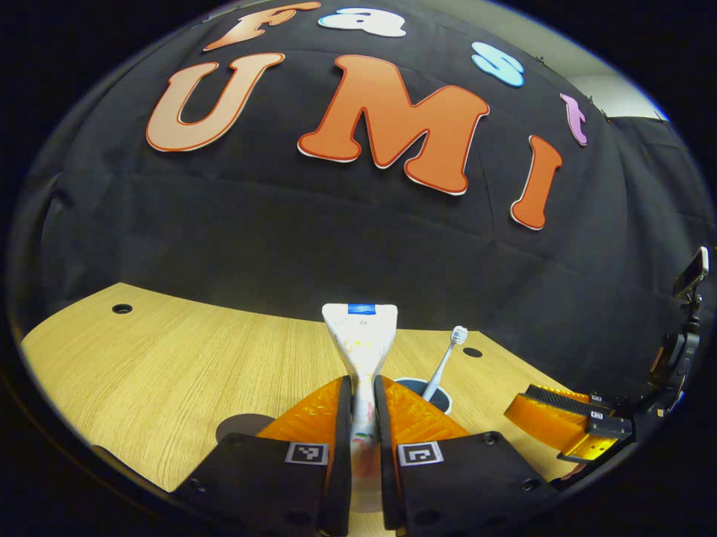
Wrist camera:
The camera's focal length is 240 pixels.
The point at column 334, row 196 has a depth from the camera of 453 mm.
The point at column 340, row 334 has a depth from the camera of 133 mm.
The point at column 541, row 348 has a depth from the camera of 668 mm.
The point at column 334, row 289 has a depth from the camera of 545 mm.
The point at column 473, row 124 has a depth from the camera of 417 mm.
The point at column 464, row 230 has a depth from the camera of 538 mm.
